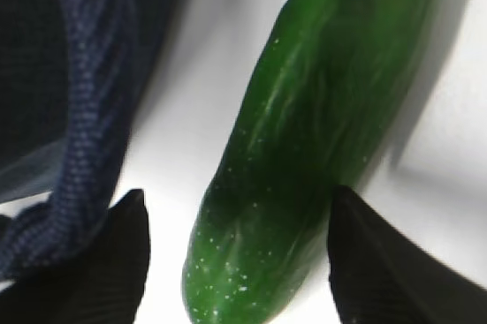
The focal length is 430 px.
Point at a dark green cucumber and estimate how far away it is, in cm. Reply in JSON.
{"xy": [335, 71], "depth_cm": 11.6}
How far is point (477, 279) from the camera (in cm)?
13.1
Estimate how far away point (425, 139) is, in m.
0.137
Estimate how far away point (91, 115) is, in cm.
7.3
